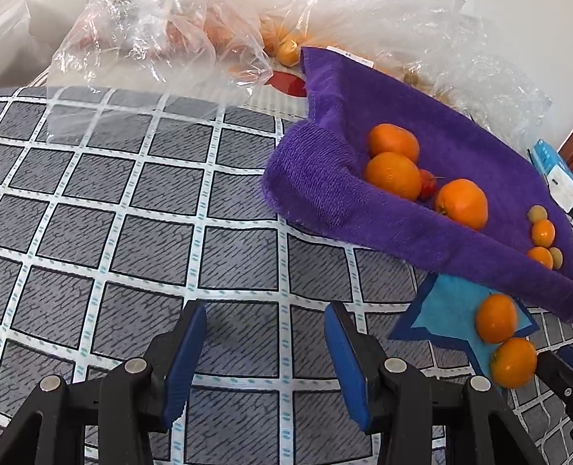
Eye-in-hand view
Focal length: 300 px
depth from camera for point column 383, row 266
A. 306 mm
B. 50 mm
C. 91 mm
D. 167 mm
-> D
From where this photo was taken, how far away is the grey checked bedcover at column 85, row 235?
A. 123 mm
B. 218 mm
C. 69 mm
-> A
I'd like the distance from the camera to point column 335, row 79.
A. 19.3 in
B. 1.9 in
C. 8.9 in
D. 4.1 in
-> C
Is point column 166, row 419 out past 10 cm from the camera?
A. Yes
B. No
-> B
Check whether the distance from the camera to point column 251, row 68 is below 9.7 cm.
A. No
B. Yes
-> A
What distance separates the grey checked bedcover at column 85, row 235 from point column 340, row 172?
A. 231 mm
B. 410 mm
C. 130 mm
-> C
